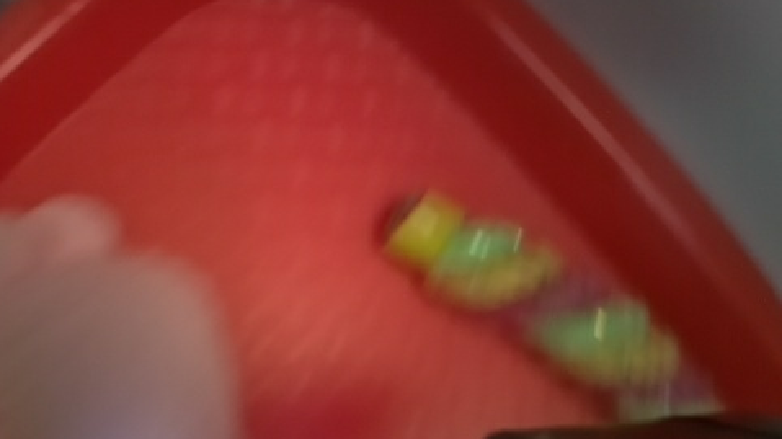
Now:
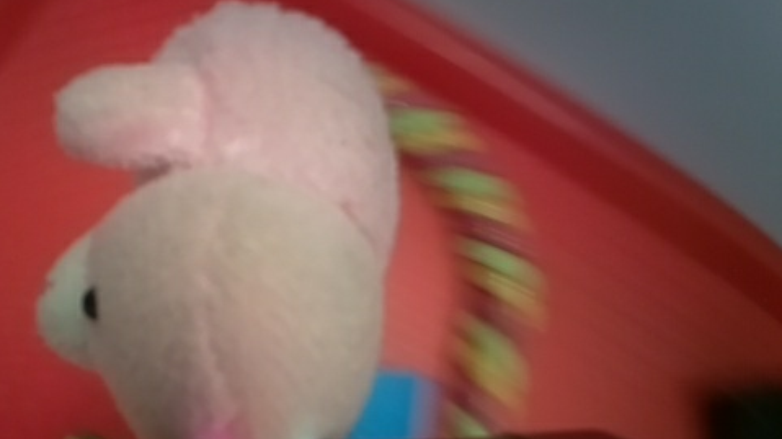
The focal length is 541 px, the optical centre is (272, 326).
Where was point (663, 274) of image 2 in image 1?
out of view
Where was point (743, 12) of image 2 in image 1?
out of view
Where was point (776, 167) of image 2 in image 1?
out of view
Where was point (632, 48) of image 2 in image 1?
out of view
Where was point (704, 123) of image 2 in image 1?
out of view
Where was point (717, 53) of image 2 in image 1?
out of view
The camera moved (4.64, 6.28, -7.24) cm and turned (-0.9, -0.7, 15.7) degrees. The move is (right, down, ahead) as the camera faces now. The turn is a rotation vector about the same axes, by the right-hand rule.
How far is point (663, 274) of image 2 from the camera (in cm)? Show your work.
Match in image 1: out of view, so can't triangulate
Depth ≈ 19.4 cm
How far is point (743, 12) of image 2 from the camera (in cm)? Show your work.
Match in image 1: out of view, so can't triangulate
Depth ≈ 20.6 cm
